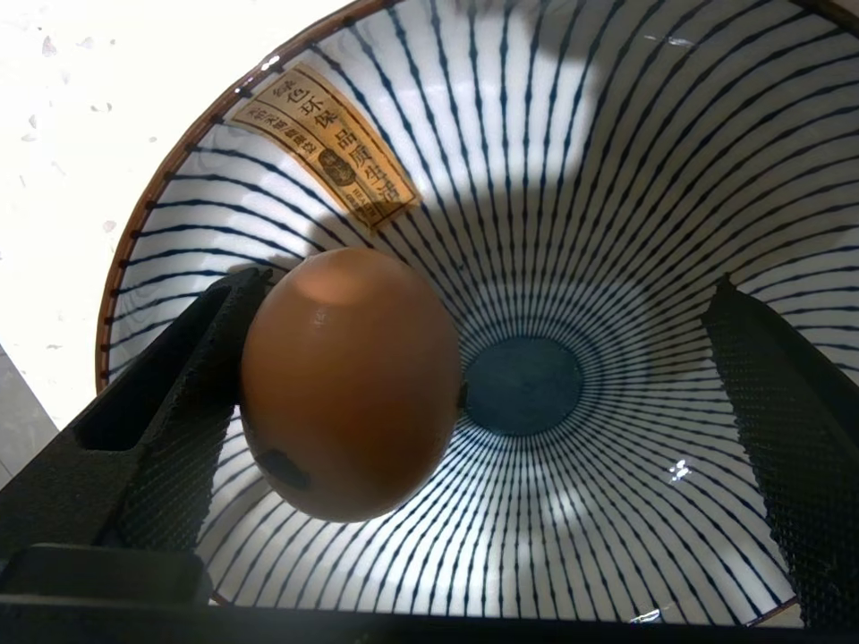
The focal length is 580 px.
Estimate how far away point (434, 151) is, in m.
0.118
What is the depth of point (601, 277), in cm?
13.2
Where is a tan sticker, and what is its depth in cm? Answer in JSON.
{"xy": [301, 113], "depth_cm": 11.3}
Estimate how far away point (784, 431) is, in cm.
9.2
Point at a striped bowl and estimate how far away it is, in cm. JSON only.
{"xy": [650, 146], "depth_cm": 11.9}
